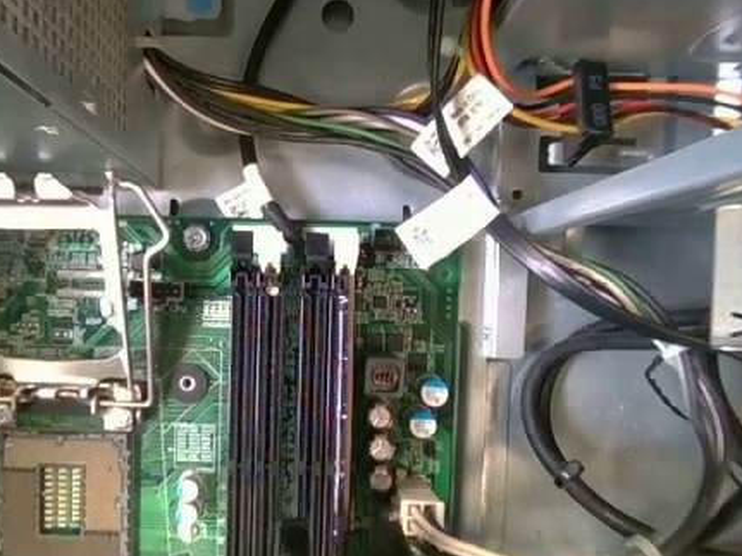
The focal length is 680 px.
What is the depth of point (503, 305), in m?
0.208
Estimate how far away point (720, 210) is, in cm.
15.9
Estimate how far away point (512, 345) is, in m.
0.208
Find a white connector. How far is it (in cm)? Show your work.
Position in the image: (417, 500)
Edges: (396, 511), (438, 497)
Apparent size = sqrt((438 - 396)**2 + (511 - 497)**2) = 44 px
Real size ~ 1.2 cm
Depth = focal length * real size / apparent size = 680 * 1.2 / 44 = 18.5 cm
